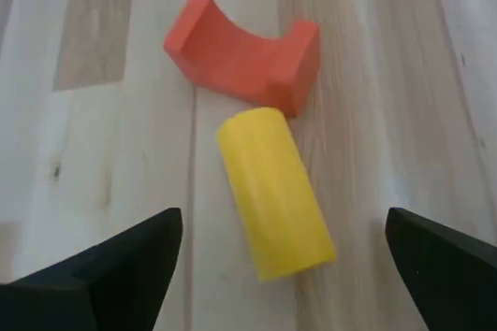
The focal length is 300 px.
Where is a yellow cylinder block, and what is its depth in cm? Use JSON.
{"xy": [275, 191], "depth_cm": 10.3}
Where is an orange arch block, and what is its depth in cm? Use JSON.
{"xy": [239, 57], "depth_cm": 13.2}
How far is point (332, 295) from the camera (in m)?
0.115
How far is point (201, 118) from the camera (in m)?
0.148
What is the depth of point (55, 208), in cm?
15.1
